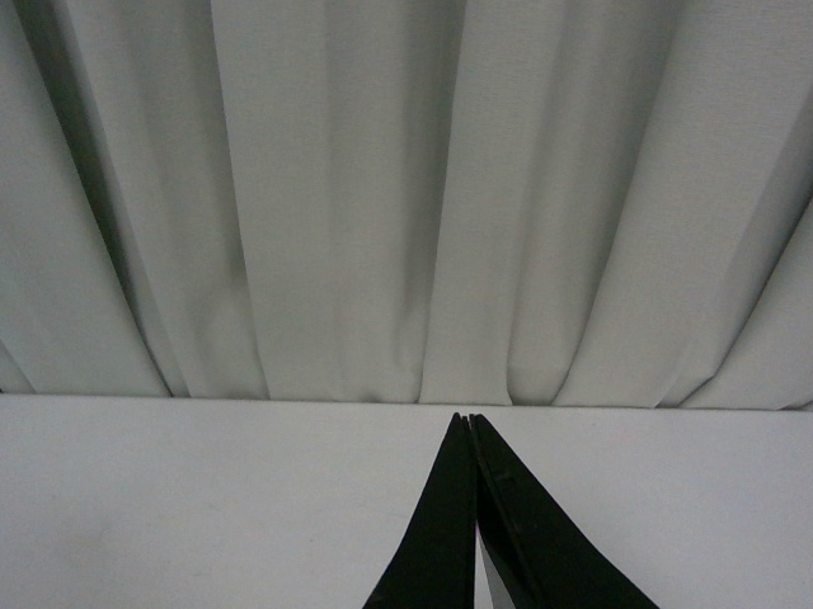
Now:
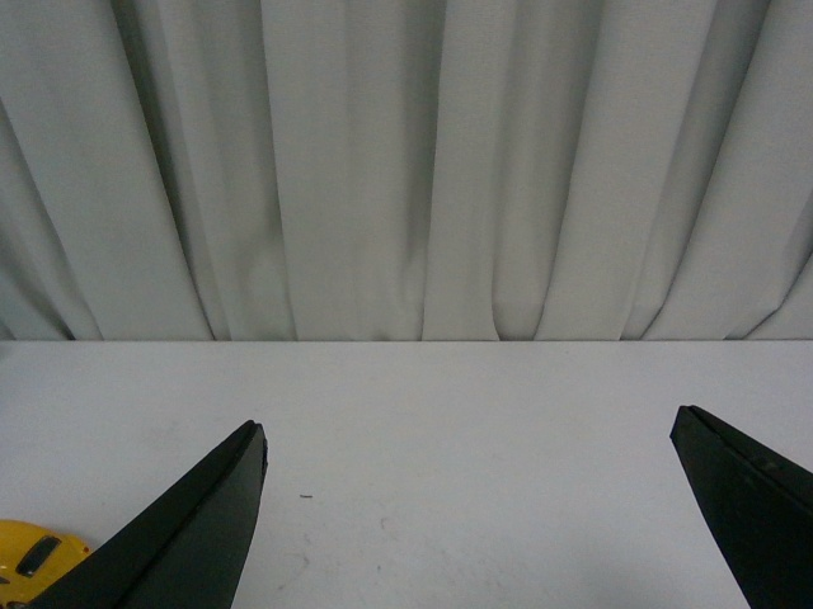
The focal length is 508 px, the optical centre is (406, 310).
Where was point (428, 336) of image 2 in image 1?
[427, 399]
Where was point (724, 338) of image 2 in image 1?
[780, 408]
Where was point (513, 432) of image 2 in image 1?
hidden
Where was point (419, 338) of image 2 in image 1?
[416, 400]
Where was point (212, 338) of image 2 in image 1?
[168, 393]
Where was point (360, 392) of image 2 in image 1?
[341, 478]
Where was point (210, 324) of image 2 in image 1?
[164, 377]
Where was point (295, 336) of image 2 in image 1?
[266, 395]
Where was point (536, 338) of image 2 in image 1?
[556, 403]
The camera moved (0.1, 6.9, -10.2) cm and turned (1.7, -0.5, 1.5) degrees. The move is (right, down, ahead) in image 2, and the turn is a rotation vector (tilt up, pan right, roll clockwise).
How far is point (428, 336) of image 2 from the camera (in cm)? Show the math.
Match in image 1: (427, 399)
Lens distortion: small
With the camera's turn undone = (427, 399) rotated by (-1.7, 0.5, -1.5) degrees = (434, 414)
Disparity in y = 414 - 336 = 78 px
Pixels from centre = 414 - 310 = 104 px
Depth = (focal length × move down - pixels from centre × move ahead) / disparity = (508 × 6.9 - 104 × (-10.2)) / 78 = (3505.2 - (-1060.8)) / 78 = 4566 / 78 = 58.5 cm
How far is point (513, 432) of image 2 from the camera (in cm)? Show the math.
Match in image 1: hidden, so can't triangulate
Depth ≈ 47.0 cm
